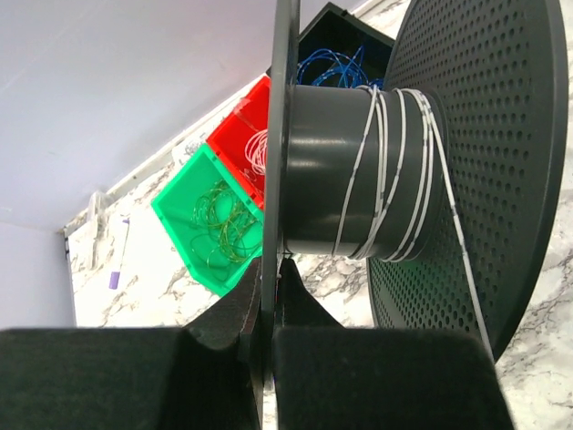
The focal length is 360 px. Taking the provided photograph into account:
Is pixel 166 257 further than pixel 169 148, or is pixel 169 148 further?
pixel 169 148

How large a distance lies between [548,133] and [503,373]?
341 mm

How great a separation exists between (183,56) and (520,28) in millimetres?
502

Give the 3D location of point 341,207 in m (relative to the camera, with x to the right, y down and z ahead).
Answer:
(0.023, -0.003, 0.148)

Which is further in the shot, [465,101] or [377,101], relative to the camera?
[377,101]

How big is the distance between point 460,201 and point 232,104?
1.715 feet

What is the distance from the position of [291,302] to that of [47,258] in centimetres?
79.5

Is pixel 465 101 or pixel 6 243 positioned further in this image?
pixel 6 243

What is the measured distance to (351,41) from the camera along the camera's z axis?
46.4 centimetres

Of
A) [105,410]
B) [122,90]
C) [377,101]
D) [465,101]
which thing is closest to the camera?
[105,410]

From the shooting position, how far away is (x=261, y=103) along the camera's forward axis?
486mm

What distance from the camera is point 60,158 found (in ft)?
1.97

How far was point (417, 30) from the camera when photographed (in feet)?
0.53

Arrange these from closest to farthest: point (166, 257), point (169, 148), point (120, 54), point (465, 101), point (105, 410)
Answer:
point (105, 410), point (465, 101), point (120, 54), point (166, 257), point (169, 148)

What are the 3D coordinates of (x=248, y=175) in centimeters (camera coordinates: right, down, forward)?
(-5.3, -5.5, 49.8)

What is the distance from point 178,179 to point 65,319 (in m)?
0.42

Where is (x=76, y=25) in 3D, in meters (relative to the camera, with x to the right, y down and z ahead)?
(-0.254, -0.229, 0.433)

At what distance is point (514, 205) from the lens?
3.83 inches

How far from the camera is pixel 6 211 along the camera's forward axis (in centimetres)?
66.7

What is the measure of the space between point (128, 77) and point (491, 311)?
55.1 cm

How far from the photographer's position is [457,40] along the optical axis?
128 millimetres

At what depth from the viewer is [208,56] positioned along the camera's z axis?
1.729ft

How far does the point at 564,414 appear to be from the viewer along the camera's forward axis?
0.31 meters
